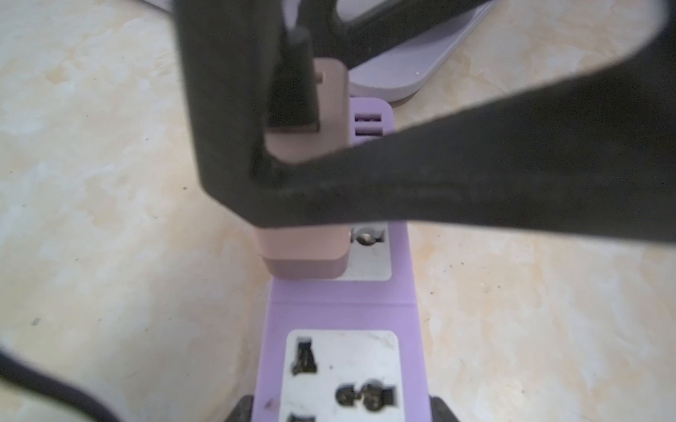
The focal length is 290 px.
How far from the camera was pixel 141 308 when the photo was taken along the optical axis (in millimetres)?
112

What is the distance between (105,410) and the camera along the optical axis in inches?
3.63

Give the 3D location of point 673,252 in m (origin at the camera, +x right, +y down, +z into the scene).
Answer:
(0.157, 0.019, 0.144)

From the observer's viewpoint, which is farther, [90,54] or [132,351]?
[90,54]

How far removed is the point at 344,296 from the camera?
0.290 ft

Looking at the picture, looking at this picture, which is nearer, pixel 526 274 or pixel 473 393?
pixel 473 393

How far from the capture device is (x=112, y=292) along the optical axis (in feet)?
0.377

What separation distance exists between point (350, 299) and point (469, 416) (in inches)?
2.36

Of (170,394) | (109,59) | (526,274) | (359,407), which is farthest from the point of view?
(109,59)

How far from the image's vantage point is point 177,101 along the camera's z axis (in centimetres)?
18.2

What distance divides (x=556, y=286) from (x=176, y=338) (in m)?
0.158

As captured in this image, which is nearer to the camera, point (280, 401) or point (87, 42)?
point (280, 401)

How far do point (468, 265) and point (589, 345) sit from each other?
0.051 meters

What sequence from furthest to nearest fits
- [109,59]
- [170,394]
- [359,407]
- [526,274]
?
[109,59] > [526,274] > [170,394] > [359,407]

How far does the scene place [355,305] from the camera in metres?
0.087

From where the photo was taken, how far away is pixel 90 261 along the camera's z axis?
12.1 cm

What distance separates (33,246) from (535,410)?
0.693ft

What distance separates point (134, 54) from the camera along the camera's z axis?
208 mm

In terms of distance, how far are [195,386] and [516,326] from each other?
12.4cm

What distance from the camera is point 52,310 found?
10.9 centimetres

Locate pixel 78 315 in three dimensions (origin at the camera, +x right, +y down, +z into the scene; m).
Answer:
(-0.102, 0.038, 0.109)

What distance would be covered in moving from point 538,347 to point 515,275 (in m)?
0.028

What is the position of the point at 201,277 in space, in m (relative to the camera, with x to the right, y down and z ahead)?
(-0.058, 0.027, 0.121)
